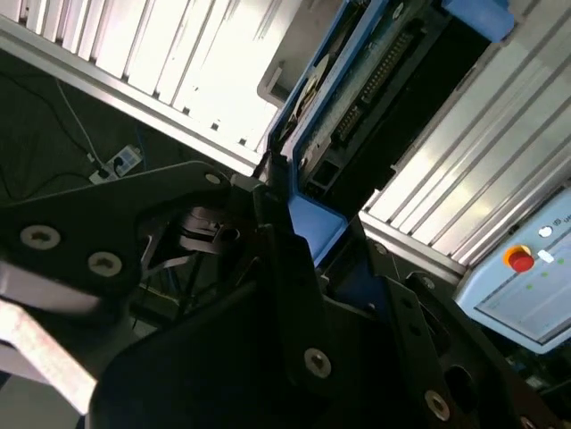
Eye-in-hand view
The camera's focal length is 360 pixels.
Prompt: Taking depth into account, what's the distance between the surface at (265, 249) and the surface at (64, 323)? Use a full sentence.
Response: The actual distance between the surface at (265, 249) and the surface at (64, 323) is close to 4.3 centimeters.

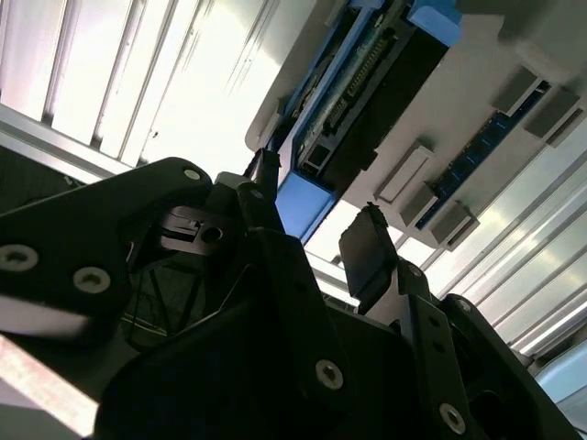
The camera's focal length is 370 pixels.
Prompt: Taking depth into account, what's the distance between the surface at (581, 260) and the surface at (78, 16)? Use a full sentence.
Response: The actual distance between the surface at (581, 260) and the surface at (78, 16) is close to 48.2 centimeters.

